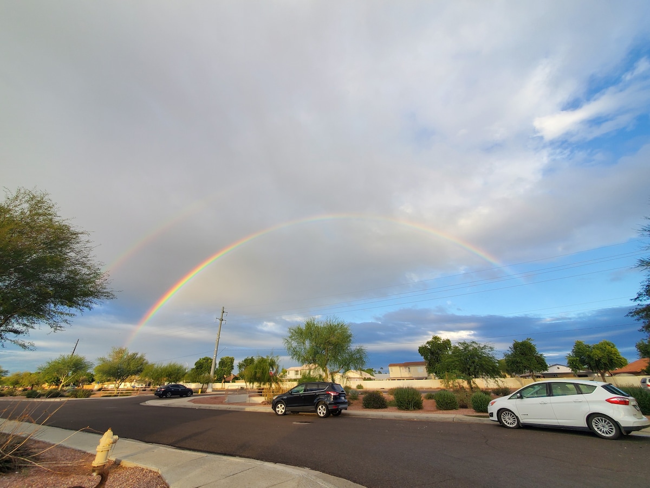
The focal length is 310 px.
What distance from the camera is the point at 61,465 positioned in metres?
6.50

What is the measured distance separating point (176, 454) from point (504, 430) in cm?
1022

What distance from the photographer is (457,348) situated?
853 inches

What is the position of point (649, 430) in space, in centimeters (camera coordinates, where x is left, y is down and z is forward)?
(-1013, 580, 973)

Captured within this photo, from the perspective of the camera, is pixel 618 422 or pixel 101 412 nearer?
pixel 618 422

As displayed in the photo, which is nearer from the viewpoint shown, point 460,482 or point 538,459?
point 460,482

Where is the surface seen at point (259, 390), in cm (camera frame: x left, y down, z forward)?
(644, 1429, 3056)

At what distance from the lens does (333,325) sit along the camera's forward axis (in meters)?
27.8

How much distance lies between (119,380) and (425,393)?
48.3 meters

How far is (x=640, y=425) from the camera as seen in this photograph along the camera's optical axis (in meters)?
8.38

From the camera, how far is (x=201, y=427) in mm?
13141

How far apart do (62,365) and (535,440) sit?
61.7m

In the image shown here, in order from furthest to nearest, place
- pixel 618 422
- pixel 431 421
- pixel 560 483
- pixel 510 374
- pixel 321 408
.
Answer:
pixel 510 374
pixel 321 408
pixel 431 421
pixel 618 422
pixel 560 483

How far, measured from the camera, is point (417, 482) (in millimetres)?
5629

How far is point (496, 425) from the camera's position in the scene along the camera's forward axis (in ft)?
38.3

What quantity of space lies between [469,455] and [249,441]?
21.2 ft

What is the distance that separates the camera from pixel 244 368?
98.0ft

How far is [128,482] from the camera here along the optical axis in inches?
223

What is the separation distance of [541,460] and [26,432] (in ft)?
46.7

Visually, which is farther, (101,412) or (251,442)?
(101,412)

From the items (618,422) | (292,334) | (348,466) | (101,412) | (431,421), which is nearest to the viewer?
(348,466)

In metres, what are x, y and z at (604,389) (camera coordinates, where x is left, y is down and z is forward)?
(-8.06, 4.19, 8.99)

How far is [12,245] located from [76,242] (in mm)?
2543
